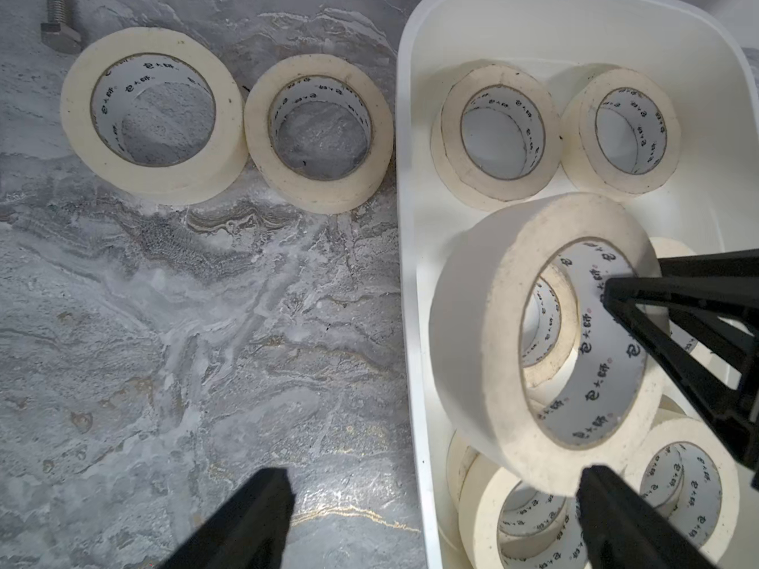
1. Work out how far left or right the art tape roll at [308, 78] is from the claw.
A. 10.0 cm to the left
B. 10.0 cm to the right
A.
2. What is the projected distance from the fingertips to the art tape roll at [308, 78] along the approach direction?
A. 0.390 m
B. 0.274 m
B.
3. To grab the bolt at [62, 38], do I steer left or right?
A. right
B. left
B.
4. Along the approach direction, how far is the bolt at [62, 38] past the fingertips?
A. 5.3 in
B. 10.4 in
B.
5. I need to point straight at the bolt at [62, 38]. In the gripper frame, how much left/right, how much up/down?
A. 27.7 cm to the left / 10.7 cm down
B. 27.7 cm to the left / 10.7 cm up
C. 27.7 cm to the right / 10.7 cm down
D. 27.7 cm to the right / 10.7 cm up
B.
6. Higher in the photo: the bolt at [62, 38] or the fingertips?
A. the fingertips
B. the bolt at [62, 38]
B.
